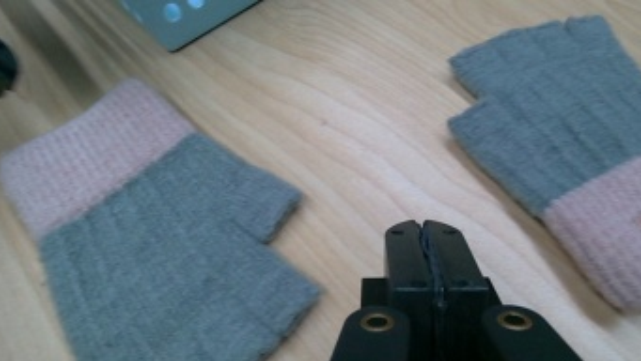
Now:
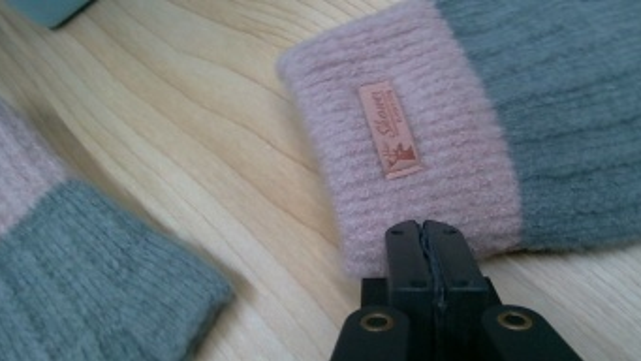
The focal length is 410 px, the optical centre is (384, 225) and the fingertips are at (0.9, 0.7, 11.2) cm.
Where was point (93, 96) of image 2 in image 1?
[199, 92]
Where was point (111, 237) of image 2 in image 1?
[224, 165]
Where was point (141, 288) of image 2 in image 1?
[243, 194]
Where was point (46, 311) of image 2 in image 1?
[181, 206]
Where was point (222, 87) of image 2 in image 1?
[290, 89]
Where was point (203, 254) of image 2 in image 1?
[279, 182]
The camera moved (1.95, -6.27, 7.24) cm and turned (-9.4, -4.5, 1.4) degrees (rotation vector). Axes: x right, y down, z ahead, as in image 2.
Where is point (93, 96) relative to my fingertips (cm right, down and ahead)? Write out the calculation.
In image 1: (199, 92)
Lens distortion: small
With the camera's turn undone = (199, 92) rotated by (9.4, 4.5, -1.4) degrees = (221, 23)
Parallax in x = 221 - 93 = 128 px
Pixels from centre = 221 - 384 = -163 px
Depth = (focal length * move right - pixels from centre * move ahead) / parallax = (410 * 1.95 - (-163) * 7.24) / 128 = (799.5 - (-1180.12)) / 128 = 1979.62 / 128 = 15.5 cm
Right of the camera ≈ -11.2 cm
Down from the camera ≈ -4.9 cm
From the fingertips = (right, down, depth) - fingertips = (-11.2, -4.9, 15.5) - (0.9, 0.7, 11.2) = (-12.1, -5.6, 4.3) cm
Would closing now pinch that exact spot? no
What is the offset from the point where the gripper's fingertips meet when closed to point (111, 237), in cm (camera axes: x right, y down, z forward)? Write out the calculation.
In image 1: (224, 165)
Lens distortion: small
With the camera's turn undone = (224, 165) rotated by (9.4, 4.5, -1.4) degrees = (253, 100)
Parallax in x = 253 - 111 = 142 px
Pixels from centre = 253 - 384 = -131 px
Depth = (focal length * move right - pixels from centre * move ahead) / parallax = (410 * 1.95 - (-131) * 7.24) / 142 = (799.5 - (-948.44)) / 142 = 1747.94 / 142 = 12.3 cm
Right of the camera = (x - centre x) * depth / focal length = (111 - 384) * 12.3 / 410 = -8.2 cm
Down from the camera = (y - centre y) * depth / focal length = (237 - 225) * 12.3 / 410 = 0.4 cm
From the fingertips = (right, down, depth) - fingertips = (-8.2, 0.4, 12.3) - (0.9, 0.7, 11.2) = (-9.1, -0.3, 1.1) cm
Would closing now pinch that exact spot? no
